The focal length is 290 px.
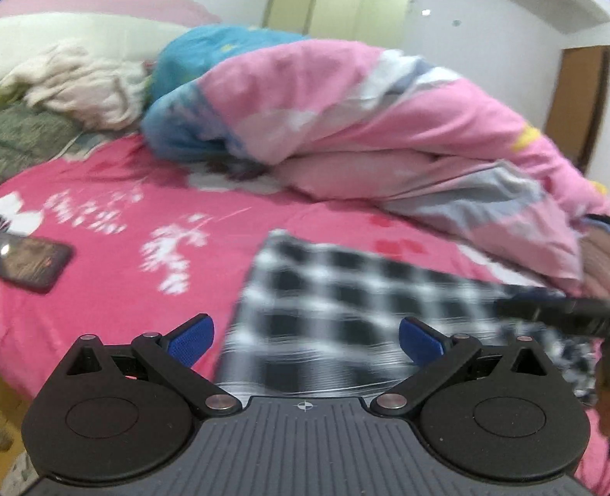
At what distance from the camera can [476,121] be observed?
429 mm

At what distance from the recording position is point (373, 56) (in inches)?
15.48

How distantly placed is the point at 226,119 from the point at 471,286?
43.5 centimetres

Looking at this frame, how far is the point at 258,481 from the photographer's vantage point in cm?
3.7

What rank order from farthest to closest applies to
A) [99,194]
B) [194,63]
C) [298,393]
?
[194,63] → [99,194] → [298,393]

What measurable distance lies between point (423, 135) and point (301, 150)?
0.698 feet

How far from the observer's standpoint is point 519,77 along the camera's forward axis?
1.561 m

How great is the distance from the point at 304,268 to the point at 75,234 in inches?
11.83

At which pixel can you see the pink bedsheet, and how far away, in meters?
[124,274], 0.259 meters

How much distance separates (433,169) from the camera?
48.4 centimetres

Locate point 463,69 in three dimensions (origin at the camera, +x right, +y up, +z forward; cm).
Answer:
(124.2, 141.2, 170.4)

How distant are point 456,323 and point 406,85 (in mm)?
370

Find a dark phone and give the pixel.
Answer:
[29,263]

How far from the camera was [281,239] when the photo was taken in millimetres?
352

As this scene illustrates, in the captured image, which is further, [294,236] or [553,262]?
[553,262]

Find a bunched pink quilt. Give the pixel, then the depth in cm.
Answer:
[383,131], 43.6 cm

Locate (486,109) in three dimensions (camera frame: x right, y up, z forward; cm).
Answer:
(35.0, 26.8, 43.1)

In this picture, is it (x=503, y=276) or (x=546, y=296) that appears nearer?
(x=546, y=296)

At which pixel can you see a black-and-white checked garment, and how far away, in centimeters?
[344, 317], 26.7 centimeters

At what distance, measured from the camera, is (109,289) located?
238 mm

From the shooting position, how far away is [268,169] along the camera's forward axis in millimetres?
563
